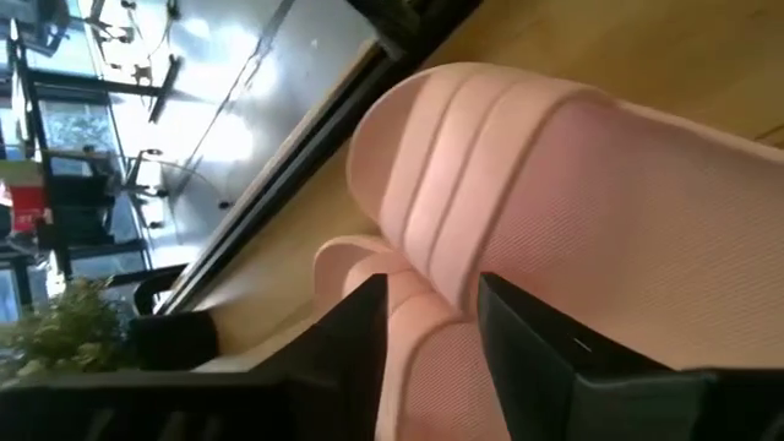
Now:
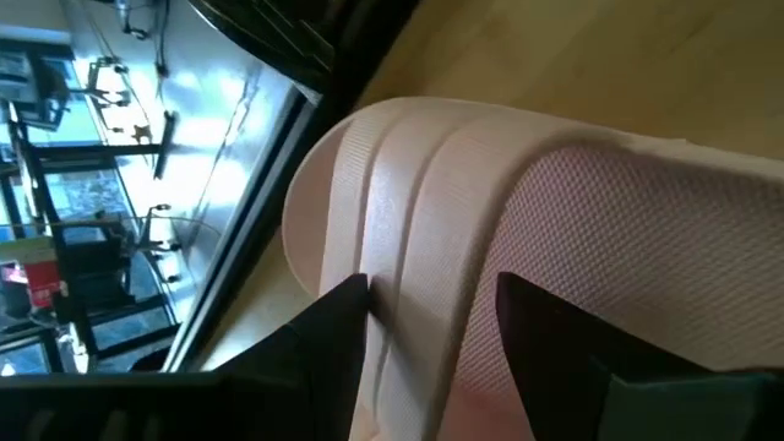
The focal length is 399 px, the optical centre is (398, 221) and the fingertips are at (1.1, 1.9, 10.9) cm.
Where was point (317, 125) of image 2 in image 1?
[387, 79]
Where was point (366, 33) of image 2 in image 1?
[446, 10]
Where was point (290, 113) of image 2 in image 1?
[367, 65]
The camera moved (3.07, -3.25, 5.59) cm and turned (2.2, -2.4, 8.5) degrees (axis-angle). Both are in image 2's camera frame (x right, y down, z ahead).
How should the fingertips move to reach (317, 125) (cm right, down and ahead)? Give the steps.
In image 1: (387, 79)
Lens distortion: small
With the camera's turn undone = (387, 79) rotated by (-2.2, 2.4, -8.5) degrees = (384, 98)
Shift in x = 384 - 317 = 67 px
Pixels from centre = 384 - 398 = -14 px
Depth = (focal length × move right - pixels from centre × move ahead) / shift = (399 × 3.07 - (-14) × 5.59) / 67 = (1224.93 - (-78.26)) / 67 = 1303.19 / 67 = 19.5 cm
Right of the camera = (x - centre x) × depth / focal length = (317 - 398) × 19.5 / 399 = -4.0 cm
Down from the camera = (y - centre y) × depth / focal length = (125 - 221) × 19.5 / 399 = -4.7 cm
From the fingertips = (right, down, depth) - fingertips = (-4.0, -4.7, 19.5) - (1.1, 1.9, 10.9) = (-5.1, -6.6, 8.6) cm
Would the fingertips close on that exact spot? no
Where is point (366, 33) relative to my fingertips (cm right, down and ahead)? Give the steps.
In image 1: (446, 10)
Lens distortion: small
With the camera's turn undone = (446, 10) rotated by (-2.2, 2.4, -8.5) degrees = (432, 22)
Shift in x = 432 - 366 = 66 px
Pixels from centre = 432 - 398 = 34 px
Depth = (focal length × move right - pixels from centre × move ahead) / shift = (399 × 3.07 - 34 × 5.59) / 66 = (1224.93 - 190.06) / 66 = 1034.87 / 66 = 15.7 cm
Right of the camera = (x - centre x) × depth / focal length = (366 - 398) × 15.7 / 399 = -1.3 cm
Down from the camera = (y - centre y) × depth / focal length = (33 - 221) × 15.7 / 399 = -7.4 cm
From the fingertips = (right, down, depth) - fingertips = (-1.3, -7.4, 15.7) - (1.1, 1.9, 10.9) = (-2.4, -9.3, 4.8) cm
Would the fingertips close on that exact spot? no
